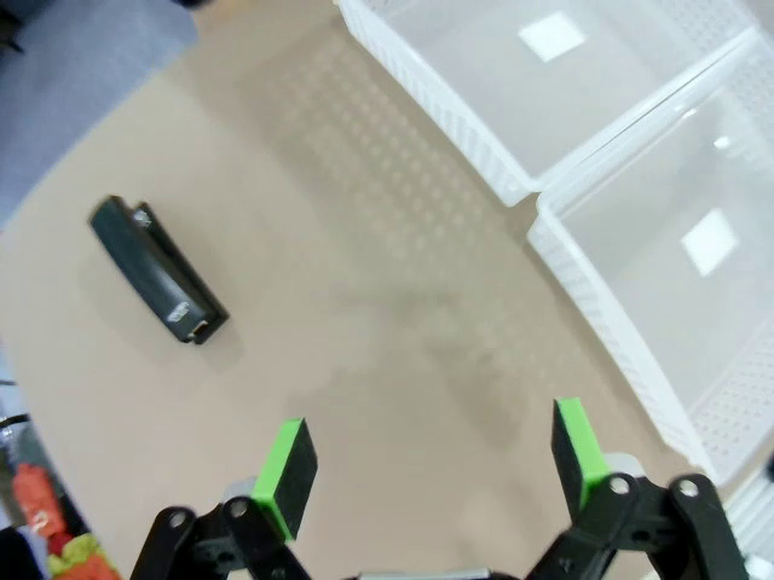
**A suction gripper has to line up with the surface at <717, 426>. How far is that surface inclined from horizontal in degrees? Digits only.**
83

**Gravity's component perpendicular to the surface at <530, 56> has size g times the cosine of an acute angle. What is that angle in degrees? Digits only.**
0

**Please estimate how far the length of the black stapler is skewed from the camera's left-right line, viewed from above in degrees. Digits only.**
48

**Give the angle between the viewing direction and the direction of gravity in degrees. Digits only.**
6

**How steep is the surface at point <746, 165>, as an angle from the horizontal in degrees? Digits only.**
1

